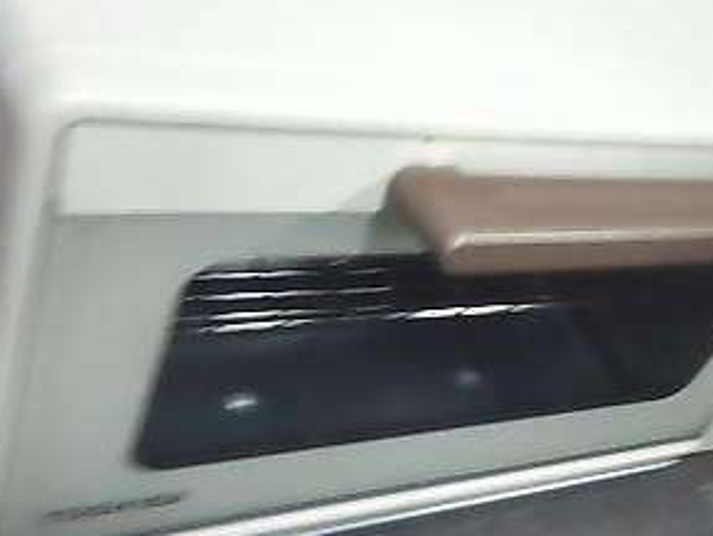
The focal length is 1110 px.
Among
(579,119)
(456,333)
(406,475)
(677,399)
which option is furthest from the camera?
(456,333)

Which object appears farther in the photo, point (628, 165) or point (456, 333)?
point (456, 333)

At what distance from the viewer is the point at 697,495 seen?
1.645 ft

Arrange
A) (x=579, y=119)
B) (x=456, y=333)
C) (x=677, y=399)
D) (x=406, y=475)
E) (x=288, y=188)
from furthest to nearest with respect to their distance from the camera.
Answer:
(x=456, y=333)
(x=677, y=399)
(x=406, y=475)
(x=579, y=119)
(x=288, y=188)

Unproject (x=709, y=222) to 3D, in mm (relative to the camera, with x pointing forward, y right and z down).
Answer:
(291, 94, -13)

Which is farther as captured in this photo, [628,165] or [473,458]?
[473,458]

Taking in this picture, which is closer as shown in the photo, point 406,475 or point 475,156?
point 475,156

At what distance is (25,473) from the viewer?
0.303 meters

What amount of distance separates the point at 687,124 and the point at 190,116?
141 mm

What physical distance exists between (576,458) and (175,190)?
0.252 m

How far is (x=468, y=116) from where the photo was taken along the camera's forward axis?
26.5 cm

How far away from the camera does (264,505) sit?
0.370m

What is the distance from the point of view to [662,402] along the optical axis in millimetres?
436

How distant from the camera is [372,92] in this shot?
25.7cm

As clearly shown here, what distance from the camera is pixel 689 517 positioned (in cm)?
48.8

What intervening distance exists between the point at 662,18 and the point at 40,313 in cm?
20.5

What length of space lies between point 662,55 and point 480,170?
88mm

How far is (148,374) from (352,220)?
67 mm

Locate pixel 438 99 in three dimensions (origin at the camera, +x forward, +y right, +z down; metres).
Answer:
(0.265, 0.019, -0.039)

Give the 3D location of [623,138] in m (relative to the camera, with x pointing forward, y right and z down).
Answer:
(0.288, 0.069, -0.034)

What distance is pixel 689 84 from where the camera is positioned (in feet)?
1.046

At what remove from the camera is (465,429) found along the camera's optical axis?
0.386m
